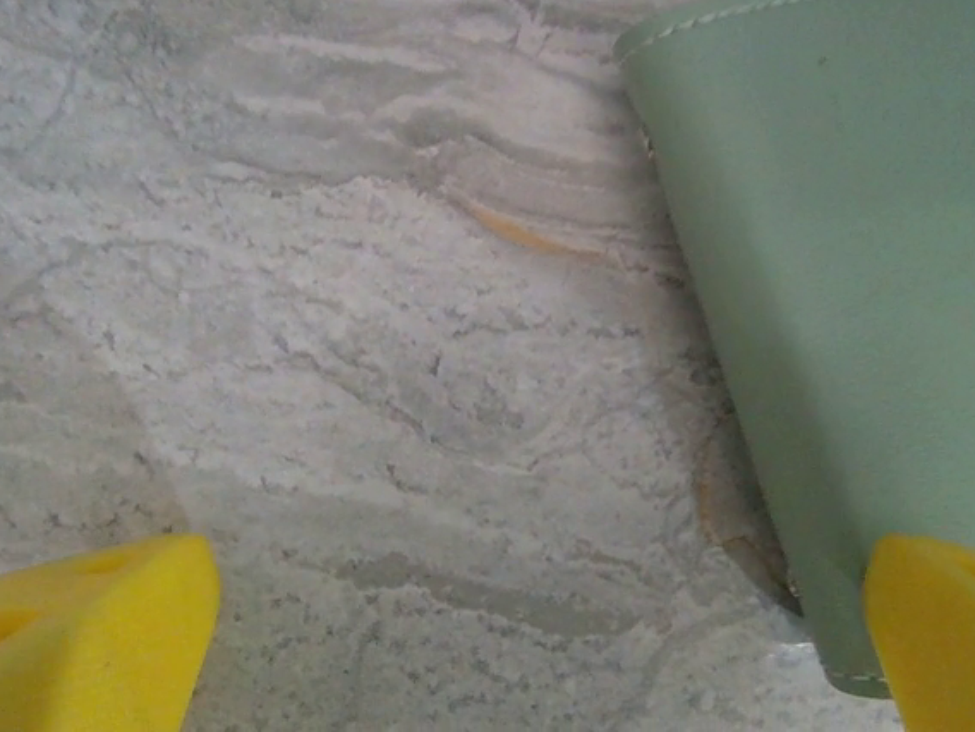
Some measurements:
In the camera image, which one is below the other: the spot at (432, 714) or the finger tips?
The spot at (432, 714)
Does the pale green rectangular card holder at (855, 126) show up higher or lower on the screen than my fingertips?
Higher
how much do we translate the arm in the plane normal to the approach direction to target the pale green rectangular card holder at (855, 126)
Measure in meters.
Right: 0.046 m, up: 0.055 m
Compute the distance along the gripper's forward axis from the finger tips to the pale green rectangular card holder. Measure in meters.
0.033 m
